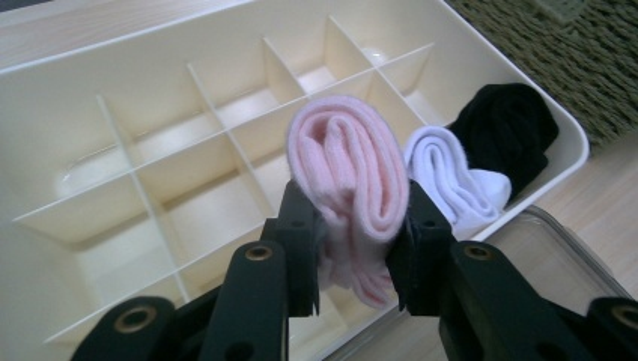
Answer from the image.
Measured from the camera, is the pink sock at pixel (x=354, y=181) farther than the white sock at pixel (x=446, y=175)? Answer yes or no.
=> no
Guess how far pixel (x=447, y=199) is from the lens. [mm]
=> about 167 millimeters
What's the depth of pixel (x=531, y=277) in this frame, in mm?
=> about 225 millimeters
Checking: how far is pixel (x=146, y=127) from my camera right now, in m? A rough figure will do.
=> about 0.24 meters
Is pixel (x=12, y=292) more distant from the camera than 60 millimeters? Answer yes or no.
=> yes
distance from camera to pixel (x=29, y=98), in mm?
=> about 180 millimeters
